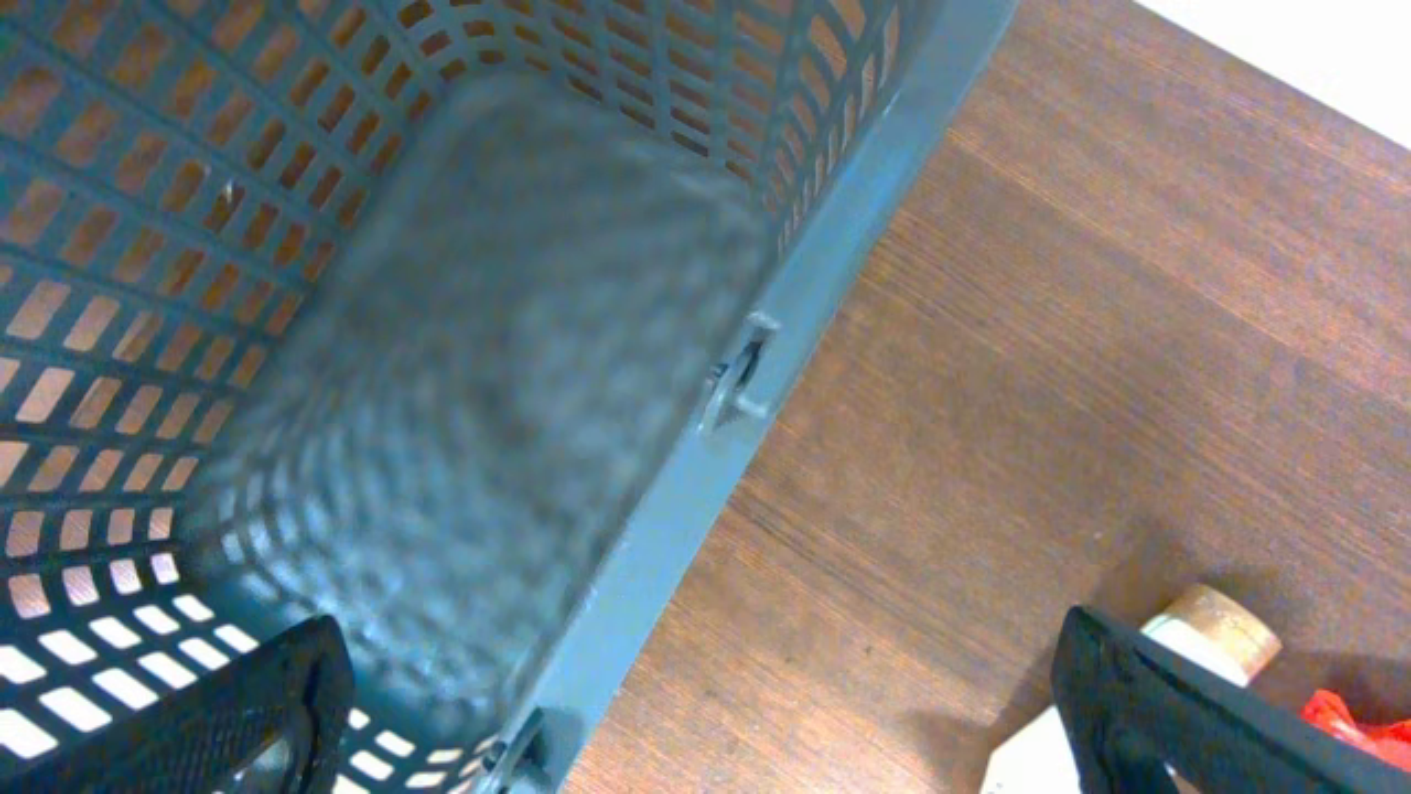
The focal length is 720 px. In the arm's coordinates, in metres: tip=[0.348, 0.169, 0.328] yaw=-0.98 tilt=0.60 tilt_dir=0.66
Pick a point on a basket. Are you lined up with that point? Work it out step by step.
Basket: at (508, 210)
Going straight down, the gripper lands at: (732, 537)
Error right in the image ~ -0.133 m
Error up in the image ~ 0.191 m
Image right, in the arm's axes = (cos(yaw), sin(yaw)) = (cos(-0.98), sin(-0.98)) = (0.557, -0.830)
Image up, in the arm's axes = (-sin(yaw), cos(yaw)) = (0.830, 0.557)
Move = error right * image right + error up * image up = -0.133 * (0.557, -0.830) + 0.191 * (0.830, 0.557) = (0.084, 0.217) m
New position = tip + move = (0.348, 0.169) + (0.084, 0.217) = (0.432, 0.386) m
Distance to move = sqrt(0.084**2 + 0.217**2) = 0.233 m
Lined up (within 0.02 m)? 0.233 >= 0.02, so no
